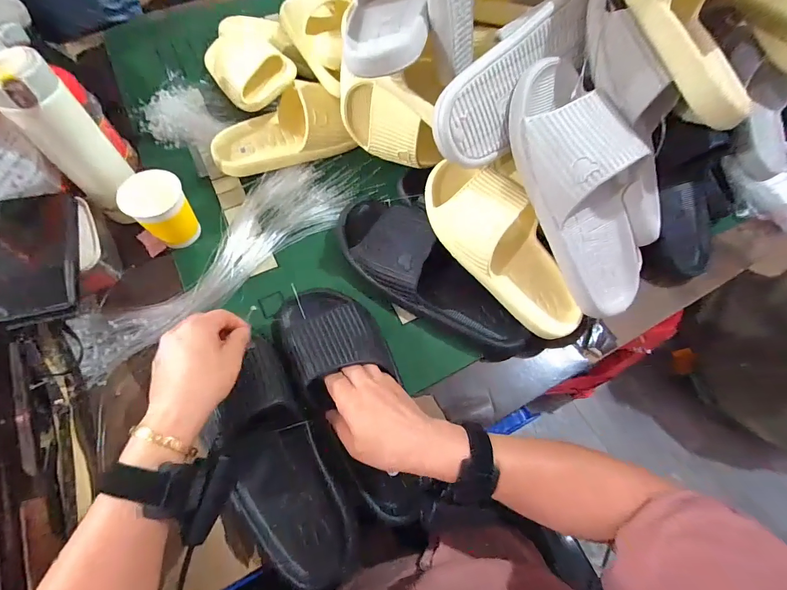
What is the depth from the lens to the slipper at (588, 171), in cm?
38.8
